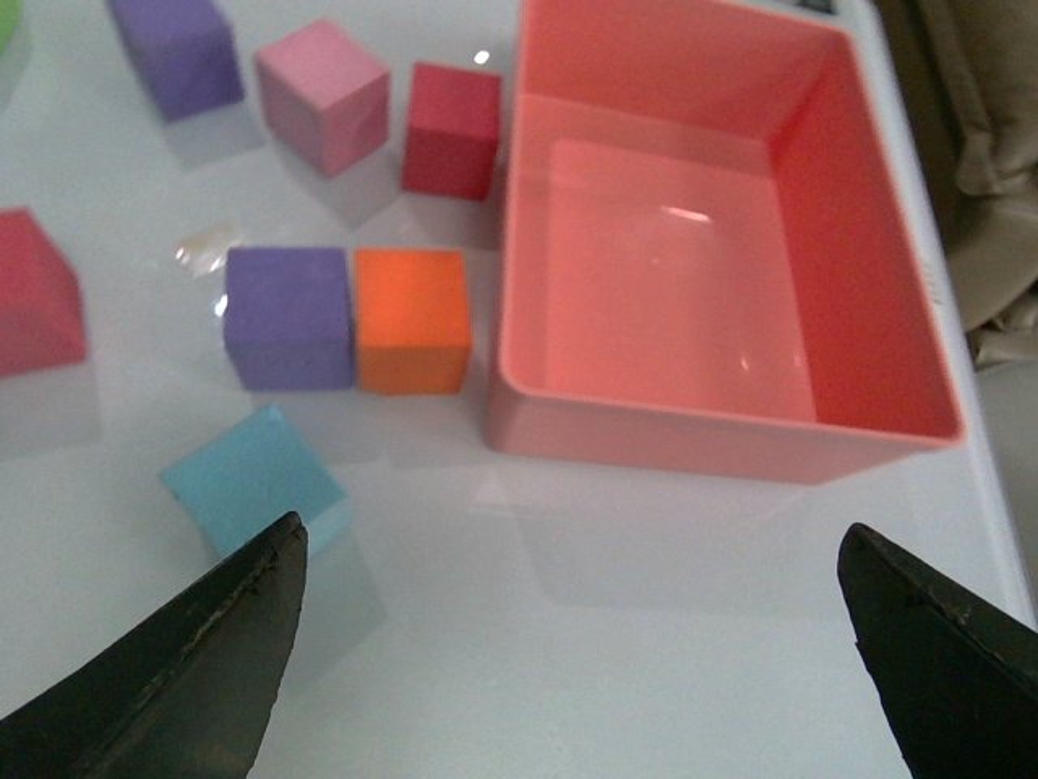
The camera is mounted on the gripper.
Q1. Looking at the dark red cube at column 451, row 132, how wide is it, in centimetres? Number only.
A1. 5.6

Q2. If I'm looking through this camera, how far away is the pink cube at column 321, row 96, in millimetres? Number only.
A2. 382

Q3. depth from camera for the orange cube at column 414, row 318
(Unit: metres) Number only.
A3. 0.326

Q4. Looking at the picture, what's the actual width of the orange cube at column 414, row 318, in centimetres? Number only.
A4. 5.7

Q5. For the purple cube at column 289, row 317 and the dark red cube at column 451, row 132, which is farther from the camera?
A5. dark red cube

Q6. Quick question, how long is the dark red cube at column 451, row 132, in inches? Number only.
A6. 3.1

